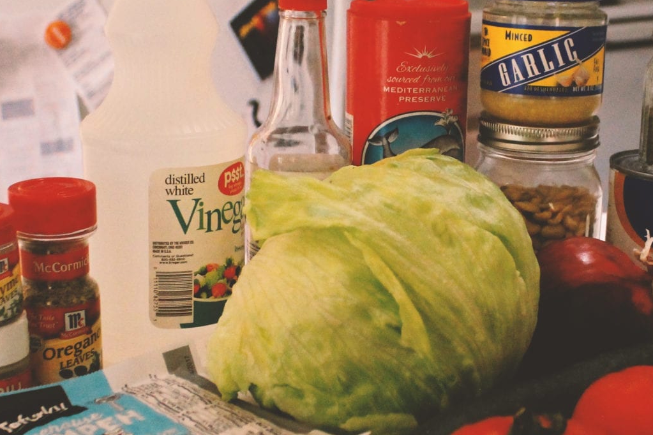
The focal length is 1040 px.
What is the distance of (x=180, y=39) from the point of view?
81 centimetres

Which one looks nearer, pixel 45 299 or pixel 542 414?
pixel 542 414

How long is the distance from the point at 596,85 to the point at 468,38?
0.11 metres

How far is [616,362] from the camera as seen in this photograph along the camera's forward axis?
2.21ft

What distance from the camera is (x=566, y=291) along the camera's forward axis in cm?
73

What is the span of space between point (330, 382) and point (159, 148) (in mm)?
231

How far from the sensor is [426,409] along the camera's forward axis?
2.20 feet

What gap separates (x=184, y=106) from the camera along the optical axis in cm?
81

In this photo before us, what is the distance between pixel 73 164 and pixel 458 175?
1.33m

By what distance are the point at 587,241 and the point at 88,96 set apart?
1.33 meters

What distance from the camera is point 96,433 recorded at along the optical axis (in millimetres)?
659

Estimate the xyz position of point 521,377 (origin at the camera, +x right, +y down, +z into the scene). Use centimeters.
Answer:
(14, 12, 75)

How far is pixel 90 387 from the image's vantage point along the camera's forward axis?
2.36 ft

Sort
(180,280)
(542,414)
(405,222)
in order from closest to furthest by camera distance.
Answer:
(542,414), (405,222), (180,280)

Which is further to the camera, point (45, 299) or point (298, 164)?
point (298, 164)

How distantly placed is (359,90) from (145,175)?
0.18 metres

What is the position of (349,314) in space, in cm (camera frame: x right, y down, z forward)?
(1, 6, 65)

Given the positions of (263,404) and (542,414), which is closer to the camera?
(542,414)

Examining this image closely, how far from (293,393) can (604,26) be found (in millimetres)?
361

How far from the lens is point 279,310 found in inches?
26.2

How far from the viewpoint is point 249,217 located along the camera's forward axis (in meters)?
0.69

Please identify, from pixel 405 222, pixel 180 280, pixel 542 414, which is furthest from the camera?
pixel 180 280

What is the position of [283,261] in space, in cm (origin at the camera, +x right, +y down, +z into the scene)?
(-3, 3, 68)
